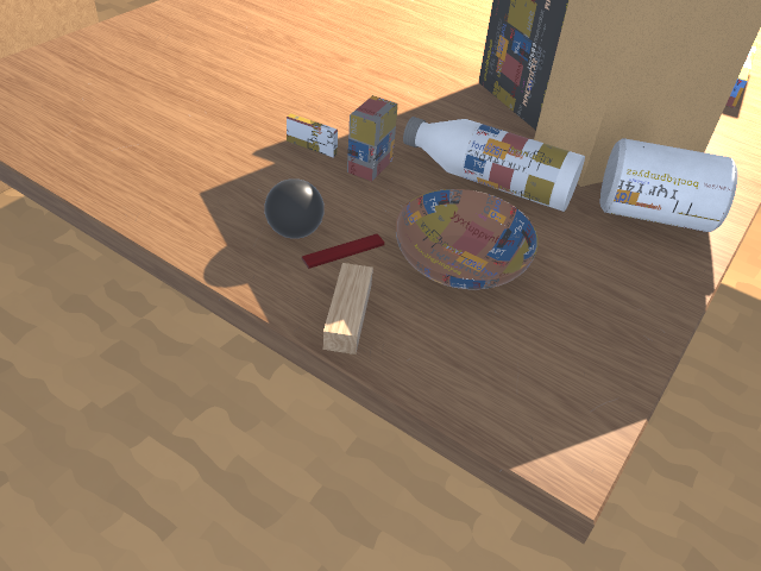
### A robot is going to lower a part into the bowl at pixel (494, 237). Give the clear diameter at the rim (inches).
4.9 inches

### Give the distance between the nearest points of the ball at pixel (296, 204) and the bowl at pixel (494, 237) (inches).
2.7 inches

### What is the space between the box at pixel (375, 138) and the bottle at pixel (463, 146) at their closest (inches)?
0.4 inches

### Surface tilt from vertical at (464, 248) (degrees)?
90°

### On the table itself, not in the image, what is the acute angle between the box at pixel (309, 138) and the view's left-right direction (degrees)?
27°

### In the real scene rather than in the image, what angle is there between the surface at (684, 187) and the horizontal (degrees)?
57°

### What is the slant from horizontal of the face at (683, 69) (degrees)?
90°

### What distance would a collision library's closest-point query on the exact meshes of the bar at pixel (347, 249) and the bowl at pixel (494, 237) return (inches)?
0.8 inches

